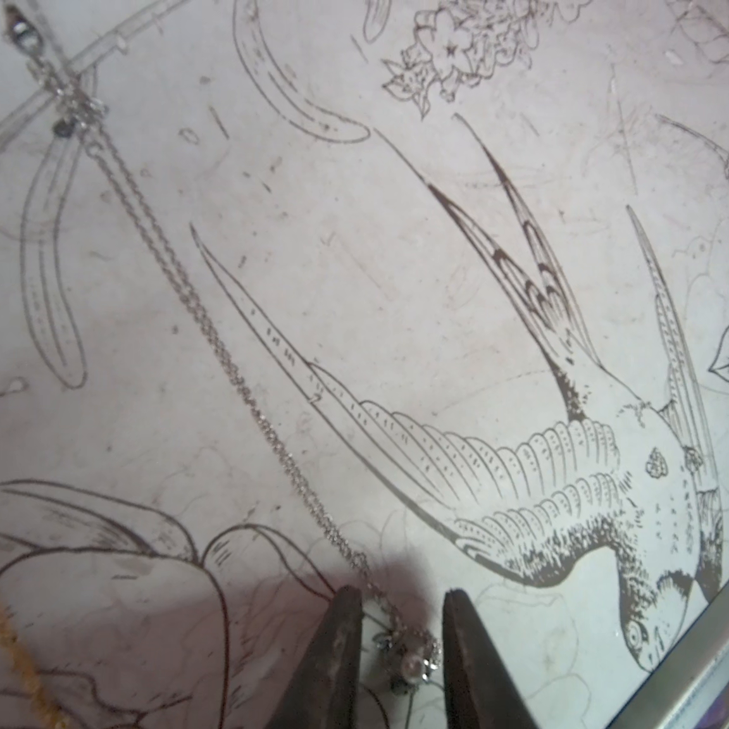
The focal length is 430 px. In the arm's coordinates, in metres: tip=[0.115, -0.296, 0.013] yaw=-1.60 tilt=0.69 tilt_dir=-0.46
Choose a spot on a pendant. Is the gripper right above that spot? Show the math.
Pendant: at (412, 660)
Where the gripper would land: (395, 601)
Gap right in the picture ≈ 0.004 m
Gap up in the picture ≈ -0.013 m
Picture right, in the arm's axes = (cos(yaw), sin(yaw)) = (cos(-1.60), sin(-1.60)) = (-0.029, -1.000)
Picture up, in the arm's axes = (-sin(yaw), cos(yaw)) = (1.000, -0.029)
Move = gap right × picture right + gap up × picture up = 0.004 × (-0.029, -1.000) + (-0.013) × (1.000, -0.029) = (-0.013, -0.004) m
New position = tip + move = (0.115, -0.296) + (-0.013, -0.004) = (0.102, -0.300) m
Distance to move = √((-0.013)² + (-0.004)²) = 0.014 m
Lined up (within 0.02 m)? 0.014 < 0.02, so yes
